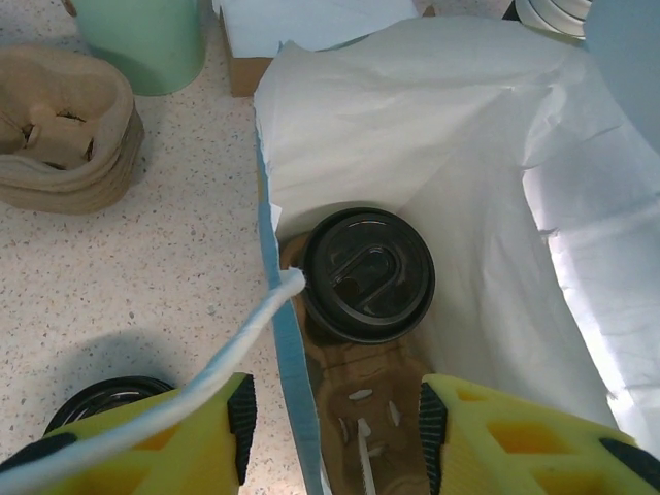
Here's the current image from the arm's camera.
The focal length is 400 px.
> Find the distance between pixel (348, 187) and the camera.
0.25m
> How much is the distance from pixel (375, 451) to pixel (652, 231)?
0.27m
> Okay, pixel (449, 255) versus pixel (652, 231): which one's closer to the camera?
pixel (652, 231)
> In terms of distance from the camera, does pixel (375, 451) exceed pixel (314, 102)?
yes
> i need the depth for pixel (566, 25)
0.35m
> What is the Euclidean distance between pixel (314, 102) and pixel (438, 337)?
0.23m
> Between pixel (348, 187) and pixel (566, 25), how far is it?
0.28m
